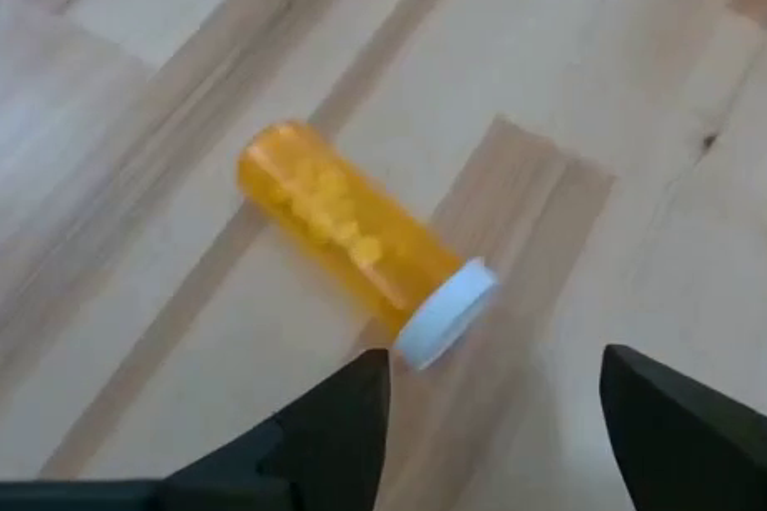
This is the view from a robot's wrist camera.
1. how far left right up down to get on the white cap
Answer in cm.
Left 0.8 cm, up 1.2 cm
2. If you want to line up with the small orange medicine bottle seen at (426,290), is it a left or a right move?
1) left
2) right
1
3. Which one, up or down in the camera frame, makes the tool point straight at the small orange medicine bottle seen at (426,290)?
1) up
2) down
1
